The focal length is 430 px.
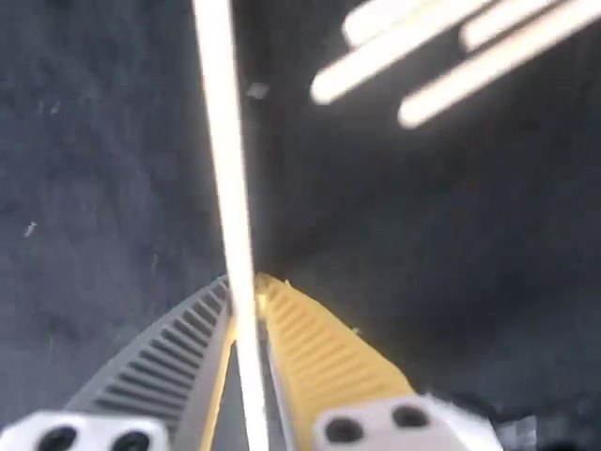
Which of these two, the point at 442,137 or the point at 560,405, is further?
the point at 560,405

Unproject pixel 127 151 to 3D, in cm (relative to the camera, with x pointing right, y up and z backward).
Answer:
(-3.9, 1.6, -10.3)

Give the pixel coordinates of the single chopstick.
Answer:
[224,140]

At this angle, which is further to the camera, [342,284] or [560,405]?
[560,405]

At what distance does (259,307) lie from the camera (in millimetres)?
120

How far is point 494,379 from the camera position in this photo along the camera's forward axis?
0.17m

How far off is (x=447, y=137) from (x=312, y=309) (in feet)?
0.19

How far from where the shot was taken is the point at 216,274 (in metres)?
0.13

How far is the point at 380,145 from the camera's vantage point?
0.11m

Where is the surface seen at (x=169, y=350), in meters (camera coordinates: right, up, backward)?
(-0.027, -0.029, -0.094)

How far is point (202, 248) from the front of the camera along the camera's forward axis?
12.2 centimetres

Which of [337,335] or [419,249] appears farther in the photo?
[419,249]

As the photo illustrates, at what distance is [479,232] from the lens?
0.13 m

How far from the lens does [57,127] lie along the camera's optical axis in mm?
98

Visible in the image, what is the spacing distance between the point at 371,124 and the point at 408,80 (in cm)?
1.3

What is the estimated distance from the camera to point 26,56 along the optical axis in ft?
0.29

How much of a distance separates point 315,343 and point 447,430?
35 mm

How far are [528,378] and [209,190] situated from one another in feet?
0.51
